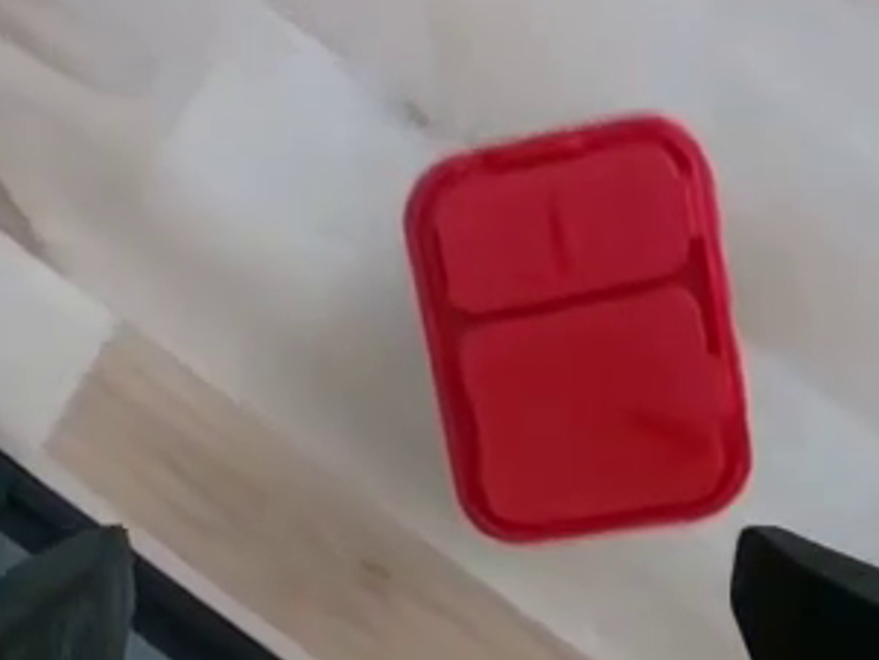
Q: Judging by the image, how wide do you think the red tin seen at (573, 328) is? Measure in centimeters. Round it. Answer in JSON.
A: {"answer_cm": 5}
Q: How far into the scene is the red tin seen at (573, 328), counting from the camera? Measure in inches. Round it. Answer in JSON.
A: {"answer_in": 6}
